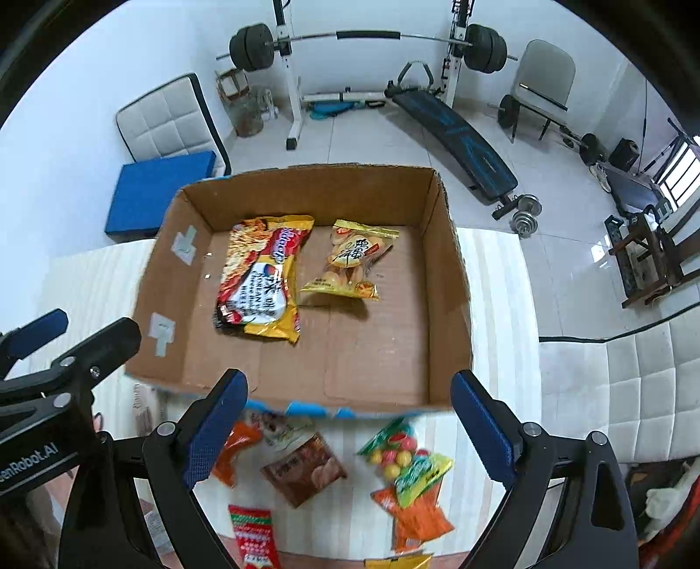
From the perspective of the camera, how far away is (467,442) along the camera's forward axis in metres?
0.262

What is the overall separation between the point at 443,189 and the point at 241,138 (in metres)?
1.857

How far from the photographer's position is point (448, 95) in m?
1.250

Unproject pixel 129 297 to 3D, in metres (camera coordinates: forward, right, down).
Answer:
(0.360, -0.385, 0.001)

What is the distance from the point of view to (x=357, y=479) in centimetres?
25.7

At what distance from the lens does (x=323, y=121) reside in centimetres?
154.6

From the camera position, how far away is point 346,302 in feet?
1.060

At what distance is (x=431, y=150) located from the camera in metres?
1.385

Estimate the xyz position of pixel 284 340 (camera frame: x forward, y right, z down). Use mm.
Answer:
(312, -76, 51)

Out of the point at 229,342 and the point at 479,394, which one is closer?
the point at 479,394

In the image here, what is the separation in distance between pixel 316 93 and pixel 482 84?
121.3cm

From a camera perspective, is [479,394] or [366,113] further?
[366,113]

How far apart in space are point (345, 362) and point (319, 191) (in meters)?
0.201

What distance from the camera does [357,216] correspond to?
1.124 feet

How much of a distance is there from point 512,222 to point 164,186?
4.963 feet

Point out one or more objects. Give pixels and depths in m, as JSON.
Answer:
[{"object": "open cardboard box", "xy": [450, 272], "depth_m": 0.240}, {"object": "yellow biscuit bag", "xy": [350, 261], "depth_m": 0.278}, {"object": "yellow-red noodle pack", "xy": [260, 276], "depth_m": 0.300}, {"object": "candy bag", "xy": [406, 464], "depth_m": 0.239}, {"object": "orange bag", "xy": [232, 451], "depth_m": 0.257}, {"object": "brown packet", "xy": [306, 473], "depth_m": 0.253}]

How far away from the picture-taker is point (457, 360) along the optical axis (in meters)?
0.212

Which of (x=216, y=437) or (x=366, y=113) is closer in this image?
(x=216, y=437)
